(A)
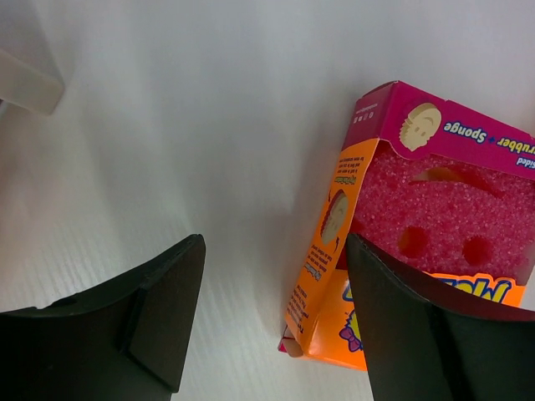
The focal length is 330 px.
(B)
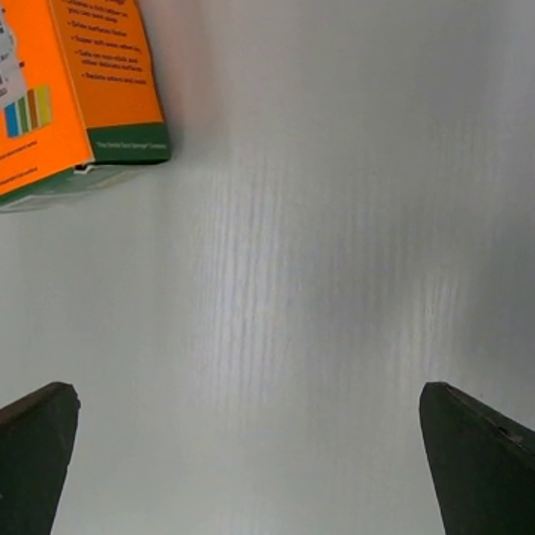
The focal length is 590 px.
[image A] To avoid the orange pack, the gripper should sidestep left.
